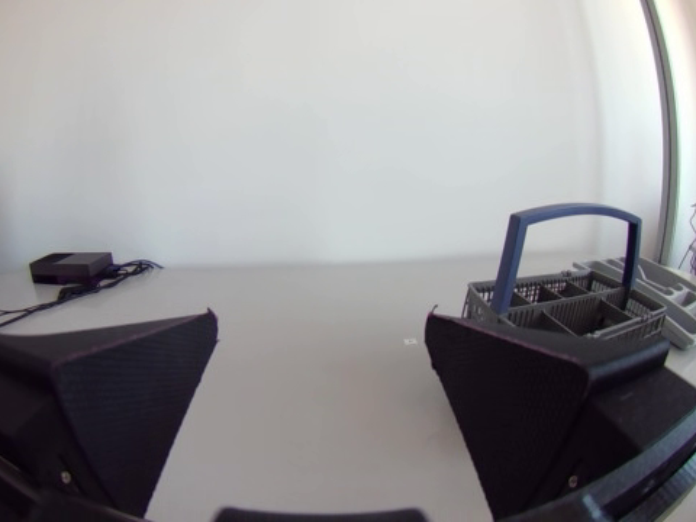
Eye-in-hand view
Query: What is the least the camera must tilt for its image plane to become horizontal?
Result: Roughly 73 degrees
